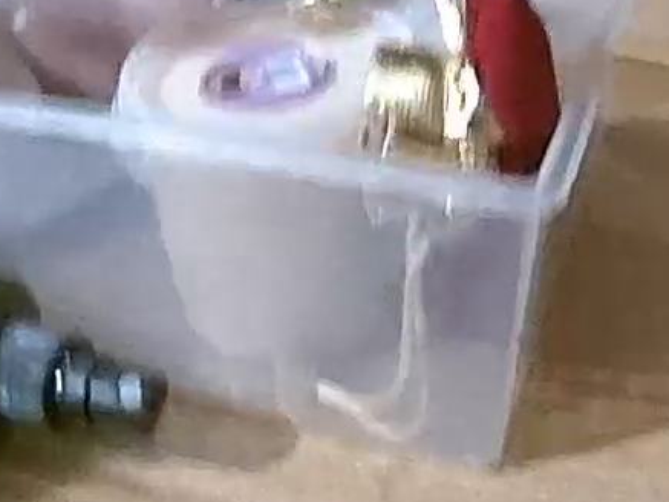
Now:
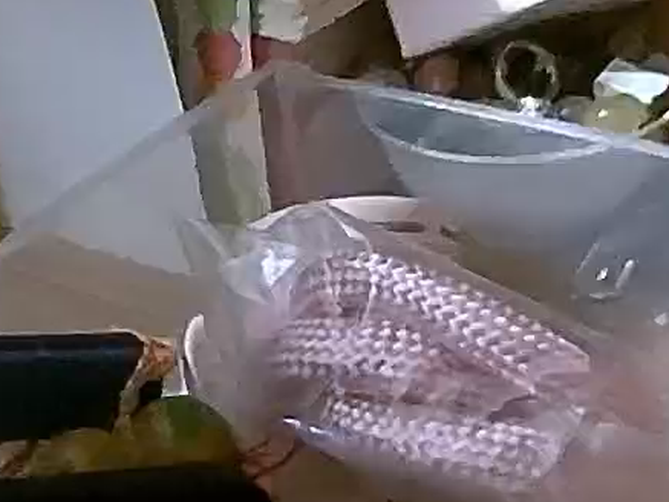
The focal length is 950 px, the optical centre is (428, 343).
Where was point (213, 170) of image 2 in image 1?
out of view
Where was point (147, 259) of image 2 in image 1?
out of view
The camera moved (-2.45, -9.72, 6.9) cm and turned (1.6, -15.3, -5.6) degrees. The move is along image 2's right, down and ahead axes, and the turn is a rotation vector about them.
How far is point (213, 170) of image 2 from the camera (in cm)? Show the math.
Match in image 1: out of view, so can't triangulate
Depth ~ 26.2 cm
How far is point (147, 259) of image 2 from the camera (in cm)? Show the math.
Match in image 1: out of view, so can't triangulate
Depth ~ 24.9 cm
